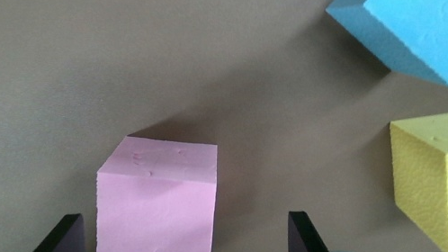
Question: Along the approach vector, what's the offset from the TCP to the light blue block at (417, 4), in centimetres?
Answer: 0.7 cm

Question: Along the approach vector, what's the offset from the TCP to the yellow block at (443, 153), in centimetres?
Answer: 1.5 cm

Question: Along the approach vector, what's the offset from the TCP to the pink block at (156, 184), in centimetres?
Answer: 1.3 cm

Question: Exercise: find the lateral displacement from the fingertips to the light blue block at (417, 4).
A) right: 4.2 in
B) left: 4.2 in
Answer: A

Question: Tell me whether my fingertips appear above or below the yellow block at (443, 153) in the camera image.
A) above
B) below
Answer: B

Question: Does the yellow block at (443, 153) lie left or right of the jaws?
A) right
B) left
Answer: A

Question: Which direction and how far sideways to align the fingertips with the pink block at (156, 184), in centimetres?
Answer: left: 1.6 cm

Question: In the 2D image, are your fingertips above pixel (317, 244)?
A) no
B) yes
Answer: B

